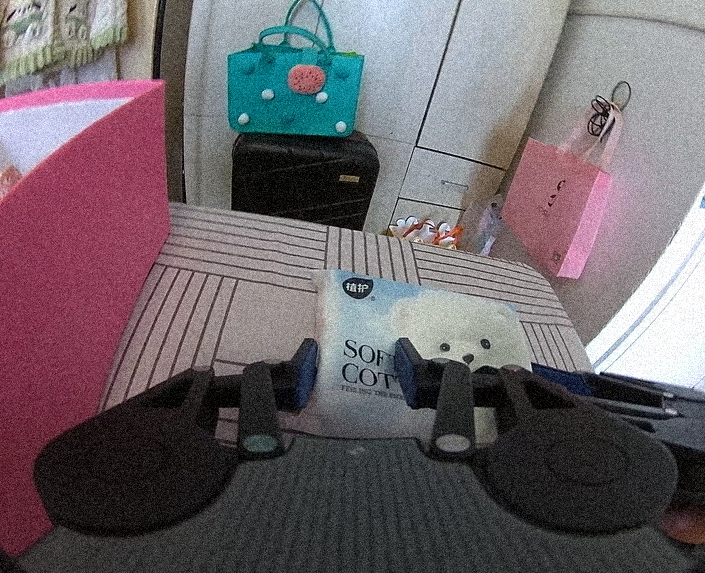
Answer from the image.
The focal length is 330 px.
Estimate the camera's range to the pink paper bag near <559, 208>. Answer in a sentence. In camera coordinates, the pink paper bag near <559, 208> has a depth of 63.7 cm.
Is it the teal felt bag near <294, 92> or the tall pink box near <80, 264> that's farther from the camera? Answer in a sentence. In terms of distance to the camera, between the teal felt bag near <294, 92> and the tall pink box near <80, 264> the larger belongs to the teal felt bag.
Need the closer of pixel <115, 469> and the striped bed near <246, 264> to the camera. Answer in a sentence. Depth-wise, of pixel <115, 469> and the striped bed near <246, 264>, the nearer is pixel <115, 469>.
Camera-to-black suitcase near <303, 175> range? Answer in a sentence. The black suitcase near <303, 175> appears at a camera distance of 72.0 cm.
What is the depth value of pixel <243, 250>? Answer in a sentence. The z-distance from the camera to pixel <243, 250> is 21.7 cm.
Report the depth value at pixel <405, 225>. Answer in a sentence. In this image, the depth of pixel <405, 225> is roughly 110.3 cm.
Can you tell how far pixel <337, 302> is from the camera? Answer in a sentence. From where the picture was taken, pixel <337, 302> is about 16.5 cm away.
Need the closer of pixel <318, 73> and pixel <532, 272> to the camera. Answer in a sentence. Measured from the camera, the closer of pixel <318, 73> and pixel <532, 272> is pixel <532, 272>.
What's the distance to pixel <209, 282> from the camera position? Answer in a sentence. From the viewpoint of this photo, pixel <209, 282> is 19.0 cm away.
